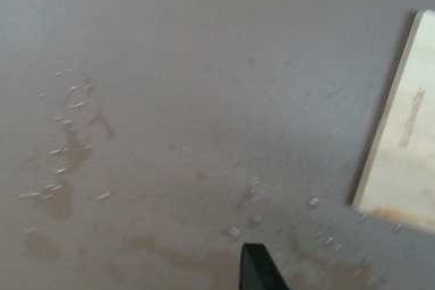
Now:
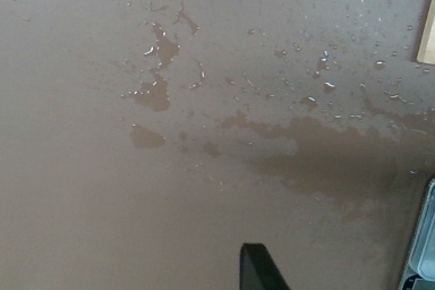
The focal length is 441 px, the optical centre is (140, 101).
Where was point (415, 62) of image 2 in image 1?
[350, 207]
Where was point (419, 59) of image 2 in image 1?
[355, 204]
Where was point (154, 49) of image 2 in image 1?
[63, 149]
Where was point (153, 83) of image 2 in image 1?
[57, 186]
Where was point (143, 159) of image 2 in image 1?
[33, 271]
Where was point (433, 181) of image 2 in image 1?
out of view
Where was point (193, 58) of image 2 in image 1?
[105, 166]
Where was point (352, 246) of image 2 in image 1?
out of view
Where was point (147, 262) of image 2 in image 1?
out of view
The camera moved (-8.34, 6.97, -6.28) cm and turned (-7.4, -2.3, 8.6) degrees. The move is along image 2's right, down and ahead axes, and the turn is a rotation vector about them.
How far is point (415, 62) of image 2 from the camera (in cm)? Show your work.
Same point in image 1: (350, 207)
Lens distortion: small
Corrected for the turn = (350, 207) rotated by (7.4, 2.3, -8.6) degrees = (377, 116)
Shift in y = 116 - 62 = 54 px
Pixels from centre = 116 - 101 = 15 px
Depth = (focal length * move down - pixels from centre * move ahead) / shift = (441 * 6.97 - 15 * (-6.28)) / 54 = (3073.77 - (-94.2)) / 54 = 3167.97 / 54 = 58.7 cm
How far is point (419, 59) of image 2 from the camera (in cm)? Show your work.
Same point in image 1: (355, 204)
Lens distortion: small
Corrected for the turn = (355, 204) rotated by (7.4, 2.3, -8.6) degrees = (382, 113)
Shift in y = 113 - 59 = 54 px
Pixels from centre = 113 - 101 = 12 px
Depth = (focal length * move down - pixels from centre * move ahead) / shift = (441 * 6.97 - 12 * (-6.28)) / 54 = (3073.77 - (-75.36)) / 54 = 3149.13 / 54 = 58.3 cm
